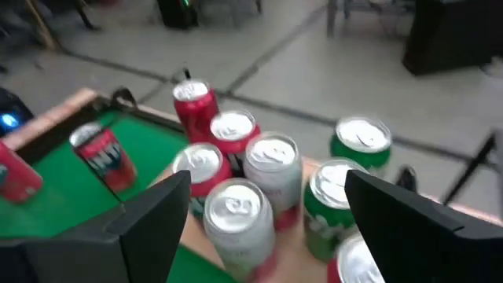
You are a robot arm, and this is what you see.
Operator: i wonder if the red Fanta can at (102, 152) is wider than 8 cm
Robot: no
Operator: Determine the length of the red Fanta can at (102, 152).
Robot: around 13.0 cm
